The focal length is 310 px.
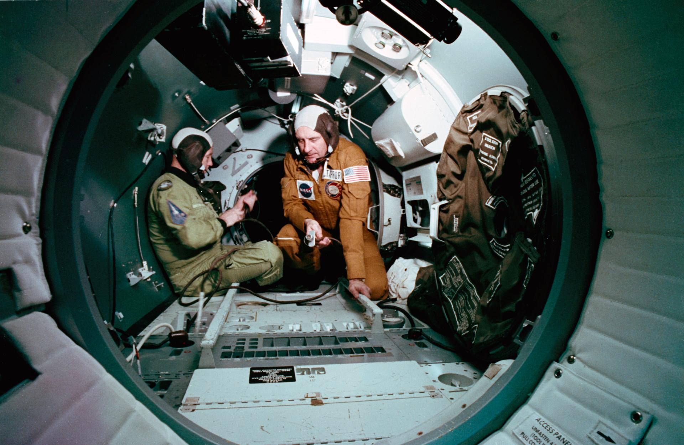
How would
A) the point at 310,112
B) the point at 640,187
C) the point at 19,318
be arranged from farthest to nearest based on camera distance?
1. the point at 310,112
2. the point at 640,187
3. the point at 19,318

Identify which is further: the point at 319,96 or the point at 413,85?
the point at 319,96

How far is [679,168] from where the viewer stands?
2.54 ft

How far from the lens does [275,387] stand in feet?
4.64

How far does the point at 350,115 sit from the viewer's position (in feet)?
11.1

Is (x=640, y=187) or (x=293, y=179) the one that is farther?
(x=293, y=179)

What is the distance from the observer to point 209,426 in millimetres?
1168

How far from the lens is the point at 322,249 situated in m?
3.71

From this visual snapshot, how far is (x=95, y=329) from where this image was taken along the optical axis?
2.88ft

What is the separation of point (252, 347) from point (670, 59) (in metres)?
2.00

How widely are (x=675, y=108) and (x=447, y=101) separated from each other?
1783mm

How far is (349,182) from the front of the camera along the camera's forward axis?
326 cm

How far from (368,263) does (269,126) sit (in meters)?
2.00

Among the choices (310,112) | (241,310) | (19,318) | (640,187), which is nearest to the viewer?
(19,318)

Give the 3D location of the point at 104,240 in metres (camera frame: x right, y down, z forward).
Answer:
(-1.42, 0.11, 1.84)

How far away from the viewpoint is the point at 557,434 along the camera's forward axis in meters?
0.90

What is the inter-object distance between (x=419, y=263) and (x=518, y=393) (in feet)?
6.51

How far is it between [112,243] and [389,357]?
1827 millimetres

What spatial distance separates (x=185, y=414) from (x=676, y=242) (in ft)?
5.55

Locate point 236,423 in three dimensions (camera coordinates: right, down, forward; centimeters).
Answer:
(-41, 78, 119)

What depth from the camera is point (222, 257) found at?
9.52 feet

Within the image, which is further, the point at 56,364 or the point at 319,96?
the point at 319,96

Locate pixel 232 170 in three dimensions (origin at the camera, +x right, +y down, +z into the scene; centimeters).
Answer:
(-127, -61, 358)
